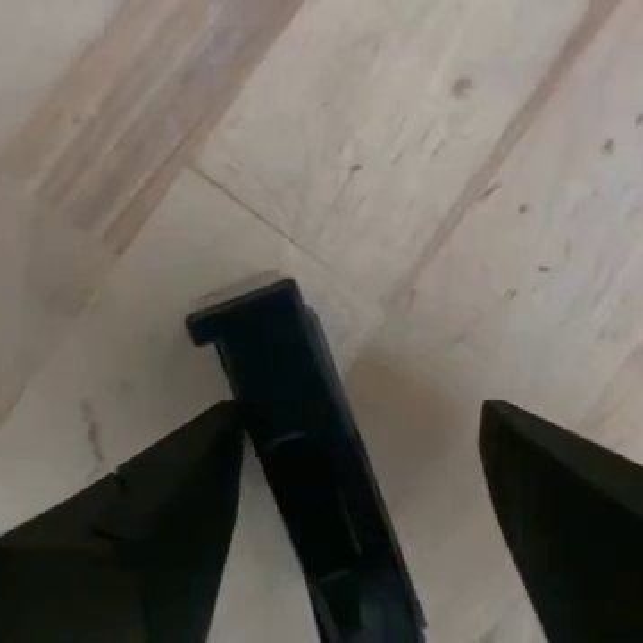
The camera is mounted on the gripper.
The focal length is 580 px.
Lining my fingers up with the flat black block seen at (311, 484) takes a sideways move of 0.9 cm to the left.
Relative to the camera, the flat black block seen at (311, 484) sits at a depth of 10.0 cm.
